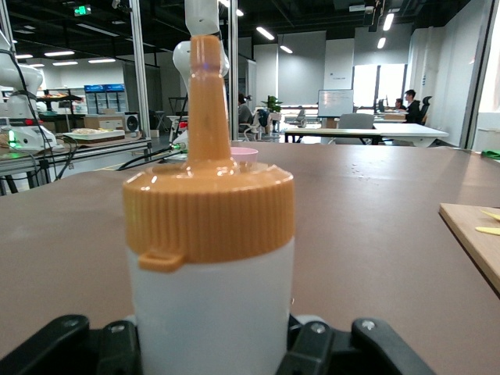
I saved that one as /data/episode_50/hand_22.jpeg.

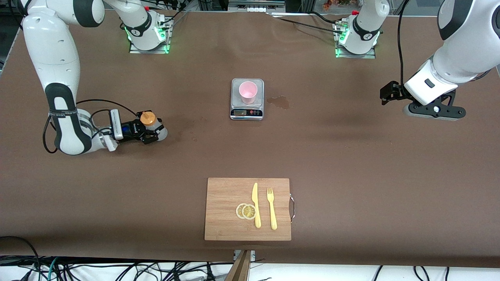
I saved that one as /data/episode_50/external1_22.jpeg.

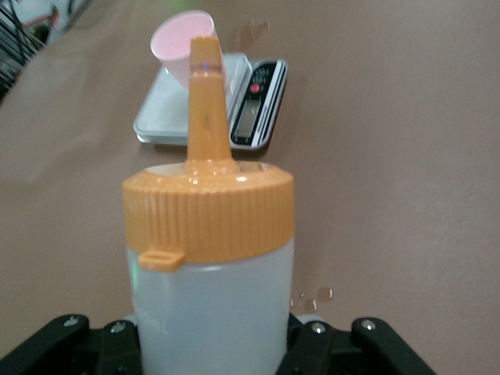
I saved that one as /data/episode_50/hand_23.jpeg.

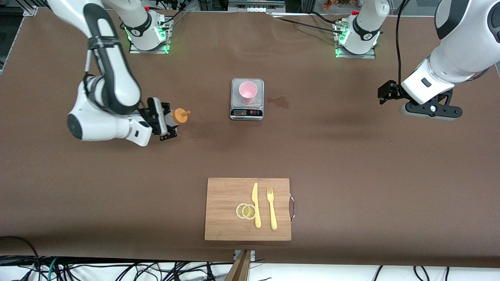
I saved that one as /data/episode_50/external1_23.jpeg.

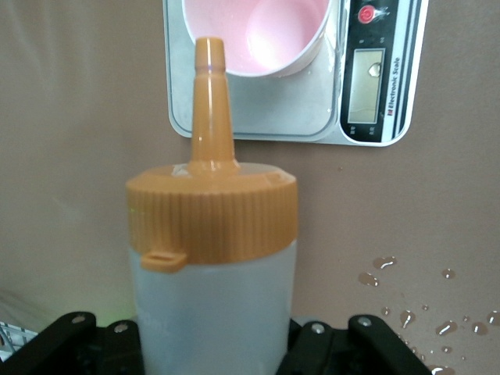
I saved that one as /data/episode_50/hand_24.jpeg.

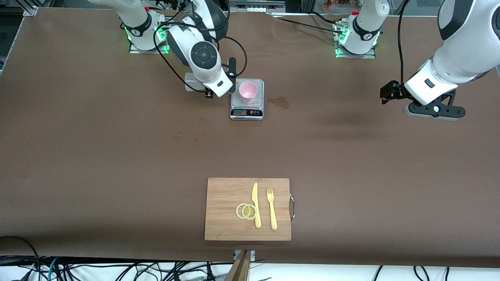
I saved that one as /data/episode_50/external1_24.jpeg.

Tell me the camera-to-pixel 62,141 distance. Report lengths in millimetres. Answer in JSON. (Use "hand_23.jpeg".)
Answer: {"result_mm": 524}
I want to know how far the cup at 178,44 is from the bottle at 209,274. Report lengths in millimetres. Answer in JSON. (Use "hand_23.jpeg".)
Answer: {"result_mm": 338}
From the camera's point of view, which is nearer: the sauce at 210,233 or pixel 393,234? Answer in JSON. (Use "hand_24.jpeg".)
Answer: {"result": "sauce at 210,233"}
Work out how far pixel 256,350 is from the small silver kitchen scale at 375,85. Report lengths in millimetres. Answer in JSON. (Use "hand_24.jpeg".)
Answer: {"result_mm": 209}
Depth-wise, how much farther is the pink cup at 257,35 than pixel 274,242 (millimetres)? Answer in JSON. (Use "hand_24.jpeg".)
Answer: {"result_mm": 154}
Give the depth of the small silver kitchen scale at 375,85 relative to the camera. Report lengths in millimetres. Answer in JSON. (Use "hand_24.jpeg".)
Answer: {"result_mm": 228}
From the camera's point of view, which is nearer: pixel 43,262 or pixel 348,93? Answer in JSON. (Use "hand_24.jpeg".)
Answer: {"result": "pixel 348,93"}
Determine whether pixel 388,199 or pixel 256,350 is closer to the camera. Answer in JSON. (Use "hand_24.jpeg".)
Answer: {"result": "pixel 256,350"}
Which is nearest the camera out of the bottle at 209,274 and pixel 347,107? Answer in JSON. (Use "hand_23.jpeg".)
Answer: {"result": "bottle at 209,274"}
